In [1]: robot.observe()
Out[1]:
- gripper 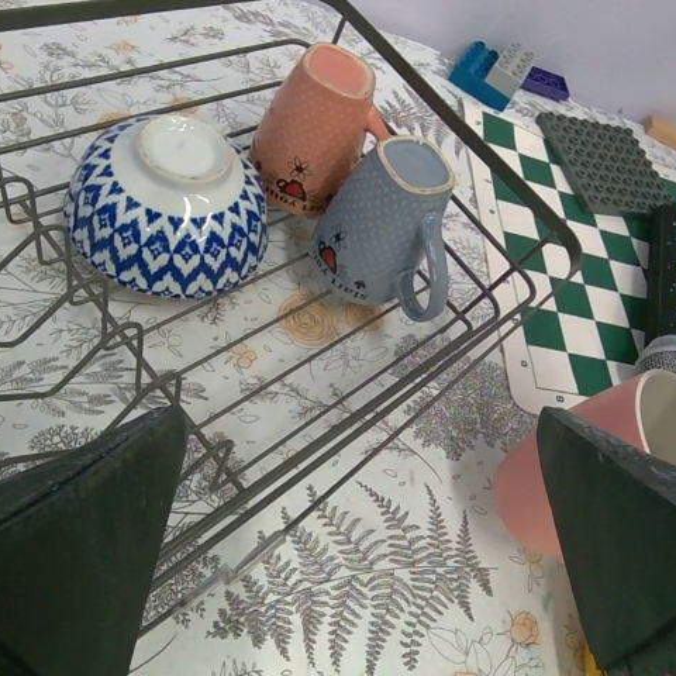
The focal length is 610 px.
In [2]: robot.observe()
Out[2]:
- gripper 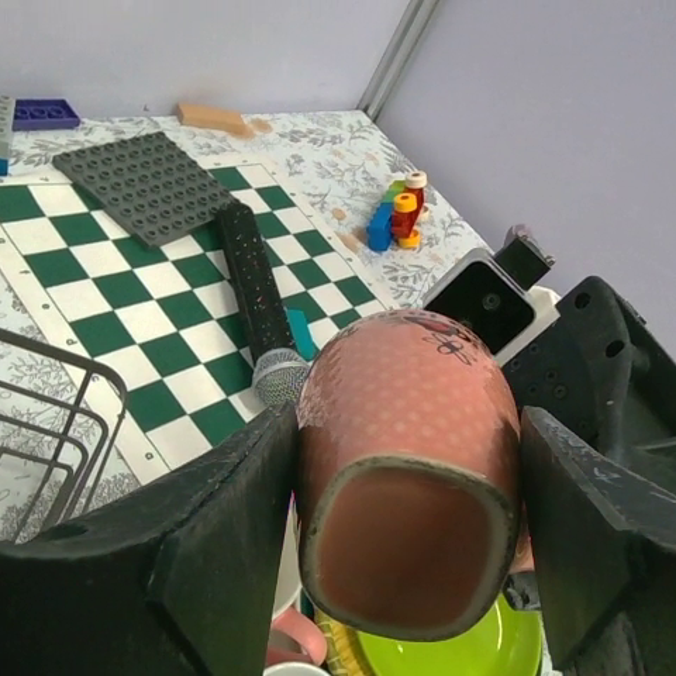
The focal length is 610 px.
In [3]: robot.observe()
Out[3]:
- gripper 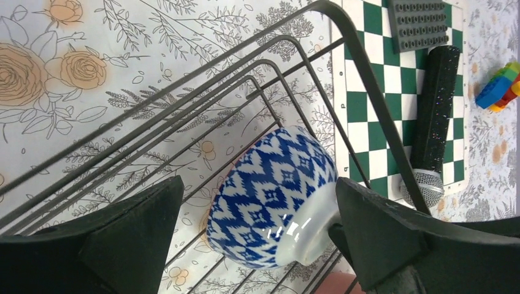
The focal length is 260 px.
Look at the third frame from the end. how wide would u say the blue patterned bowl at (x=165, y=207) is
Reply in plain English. About 4.2 inches across.
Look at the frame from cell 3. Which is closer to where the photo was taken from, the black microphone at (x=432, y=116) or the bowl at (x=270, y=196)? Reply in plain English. The bowl, by the look of it.
